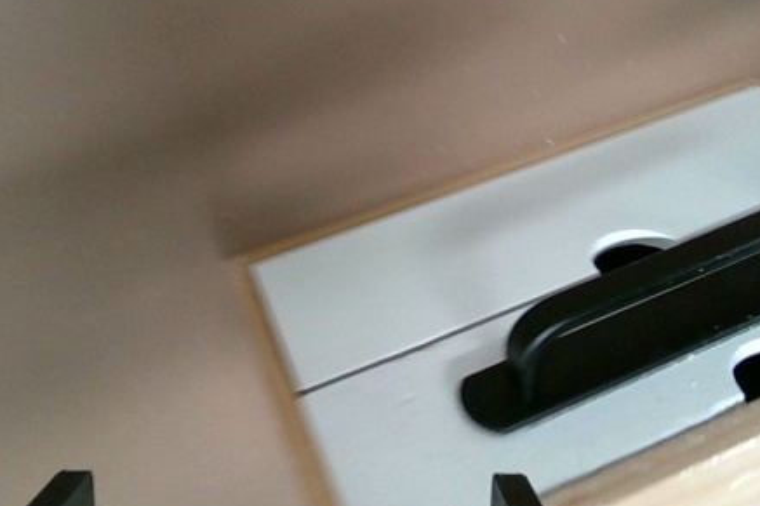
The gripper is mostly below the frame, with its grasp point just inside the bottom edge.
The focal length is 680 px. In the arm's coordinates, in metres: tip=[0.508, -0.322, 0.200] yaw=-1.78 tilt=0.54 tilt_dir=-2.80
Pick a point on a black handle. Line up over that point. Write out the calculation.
Black handle: at (679, 315)
Spot straight below the gripper: (187, 155)
Gap right in the picture ≈ 0.166 m
Gap up in the picture ≈ -0.027 m
Picture right, in the arm's axes = (cos(yaw), sin(yaw)) = (cos(-1.78), sin(-1.78)) = (-0.208, -0.978)
Picture up, in the arm's axes = (-sin(yaw), cos(yaw)) = (0.978, -0.208)
Move = gap right * picture right + gap up * picture up = 0.166 * (-0.208, -0.978) + (-0.027) * (0.978, -0.208) = (-0.061, -0.157) m
New position = tip + move = (0.508, -0.322) + (-0.061, -0.157) = (0.447, -0.479) m
Distance to move = sqrt((-0.061)^2 + (-0.157)^2) = 0.168 m
Lined up before the move (within 0.02 m)? 0.168 >= 0.02, so no
